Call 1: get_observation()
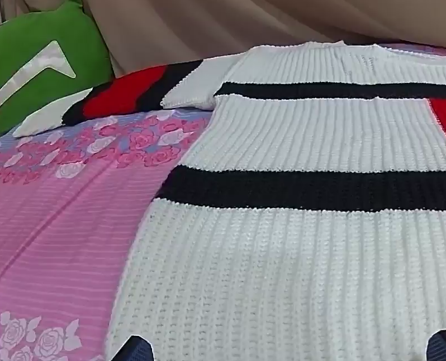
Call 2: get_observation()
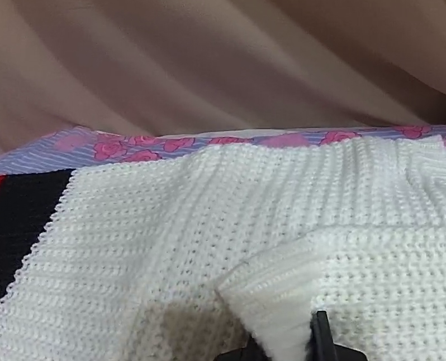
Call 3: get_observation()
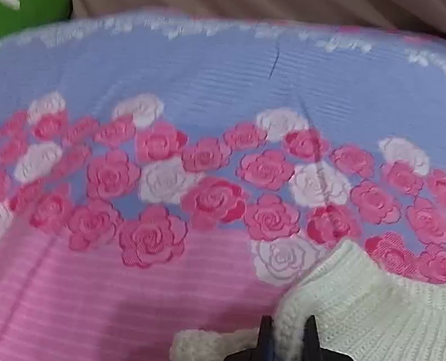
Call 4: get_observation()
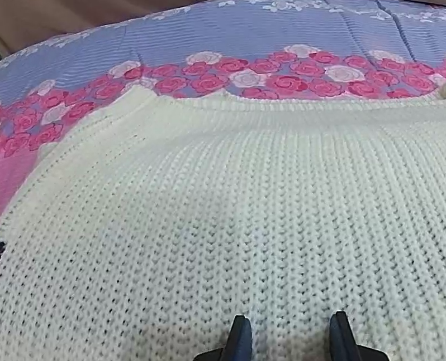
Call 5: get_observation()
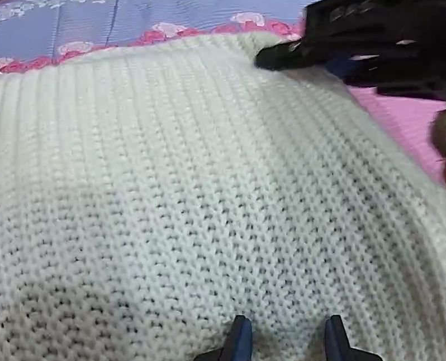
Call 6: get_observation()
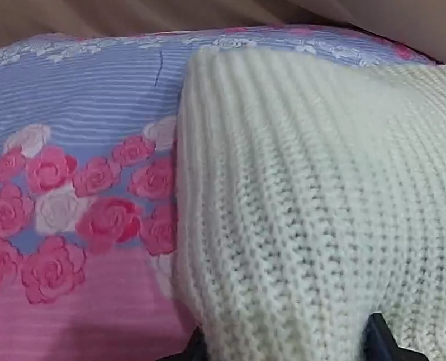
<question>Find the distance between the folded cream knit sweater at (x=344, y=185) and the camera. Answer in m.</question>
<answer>Relative to the camera, the folded cream knit sweater at (x=344, y=185) sits at a depth of 0.110 m.</answer>
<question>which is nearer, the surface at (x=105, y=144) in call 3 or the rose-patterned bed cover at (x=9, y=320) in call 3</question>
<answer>For the surface at (x=105, y=144) in call 3 versus the rose-patterned bed cover at (x=9, y=320) in call 3, closer to the camera is the rose-patterned bed cover at (x=9, y=320) in call 3.</answer>
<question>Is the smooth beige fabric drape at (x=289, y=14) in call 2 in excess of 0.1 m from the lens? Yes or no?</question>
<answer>Yes.</answer>
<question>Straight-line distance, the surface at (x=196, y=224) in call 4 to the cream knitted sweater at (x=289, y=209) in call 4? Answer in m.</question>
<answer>The 3D distance between the surface at (x=196, y=224) in call 4 and the cream knitted sweater at (x=289, y=209) in call 4 comes to 0.040 m.</answer>
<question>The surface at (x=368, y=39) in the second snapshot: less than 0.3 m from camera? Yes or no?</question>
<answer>Yes.</answer>
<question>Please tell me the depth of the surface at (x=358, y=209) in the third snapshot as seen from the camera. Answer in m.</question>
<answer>The surface at (x=358, y=209) in the third snapshot appears at a camera distance of 0.183 m.</answer>
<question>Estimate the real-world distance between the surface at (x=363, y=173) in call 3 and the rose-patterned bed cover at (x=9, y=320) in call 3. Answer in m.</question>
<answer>A string stretched from the surface at (x=363, y=173) in call 3 to the rose-patterned bed cover at (x=9, y=320) in call 3 would measure 0.221 m.</answer>
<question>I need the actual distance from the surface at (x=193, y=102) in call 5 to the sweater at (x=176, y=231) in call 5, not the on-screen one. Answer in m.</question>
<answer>Measured in 3D, the distance from the surface at (x=193, y=102) in call 5 to the sweater at (x=176, y=231) in call 5 is 0.071 m.</answer>
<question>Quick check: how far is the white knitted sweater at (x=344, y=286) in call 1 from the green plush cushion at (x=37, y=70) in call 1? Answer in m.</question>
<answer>Straight-line distance, the white knitted sweater at (x=344, y=286) in call 1 to the green plush cushion at (x=37, y=70) in call 1: 0.754 m.</answer>
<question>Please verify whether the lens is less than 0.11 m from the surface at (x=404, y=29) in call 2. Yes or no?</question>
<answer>No.</answer>
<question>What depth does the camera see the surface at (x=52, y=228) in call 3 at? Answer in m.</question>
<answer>Measured from the camera, the surface at (x=52, y=228) in call 3 is 0.176 m away.</answer>
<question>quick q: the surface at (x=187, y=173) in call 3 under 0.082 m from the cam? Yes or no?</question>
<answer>No.</answer>
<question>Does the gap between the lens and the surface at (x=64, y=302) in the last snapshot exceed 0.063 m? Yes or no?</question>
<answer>Yes.</answer>
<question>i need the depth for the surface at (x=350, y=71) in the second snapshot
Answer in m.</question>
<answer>The depth at the surface at (x=350, y=71) in the second snapshot is 0.219 m.</answer>
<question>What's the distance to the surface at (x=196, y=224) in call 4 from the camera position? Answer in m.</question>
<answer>The surface at (x=196, y=224) in call 4 appears at a camera distance of 0.145 m.</answer>
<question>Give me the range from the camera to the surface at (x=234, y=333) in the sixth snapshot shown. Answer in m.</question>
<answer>The range from the camera to the surface at (x=234, y=333) in the sixth snapshot shown is 0.089 m.</answer>
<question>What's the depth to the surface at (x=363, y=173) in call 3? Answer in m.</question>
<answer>Looking through the camera, the surface at (x=363, y=173) in call 3 is about 0.204 m away.</answer>
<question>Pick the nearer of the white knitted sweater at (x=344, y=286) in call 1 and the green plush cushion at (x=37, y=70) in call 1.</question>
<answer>Of the two, the white knitted sweater at (x=344, y=286) in call 1 and the green plush cushion at (x=37, y=70) in call 1, the one nearest the camera is the white knitted sweater.</answer>
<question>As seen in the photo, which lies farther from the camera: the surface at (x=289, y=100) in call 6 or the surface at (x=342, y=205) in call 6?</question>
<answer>As for the surface at (x=289, y=100) in call 6 and the surface at (x=342, y=205) in call 6, the farther away is the surface at (x=289, y=100) in call 6.</answer>
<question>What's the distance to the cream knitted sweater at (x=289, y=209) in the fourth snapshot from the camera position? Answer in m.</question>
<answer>In camera coordinates, the cream knitted sweater at (x=289, y=209) in the fourth snapshot has a depth of 0.144 m.</answer>
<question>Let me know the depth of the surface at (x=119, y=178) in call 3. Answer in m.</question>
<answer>The range from the camera to the surface at (x=119, y=178) in call 3 is 0.201 m.</answer>
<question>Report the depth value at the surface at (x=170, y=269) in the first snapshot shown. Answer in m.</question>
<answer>The range from the camera to the surface at (x=170, y=269) in the first snapshot shown is 0.194 m.</answer>
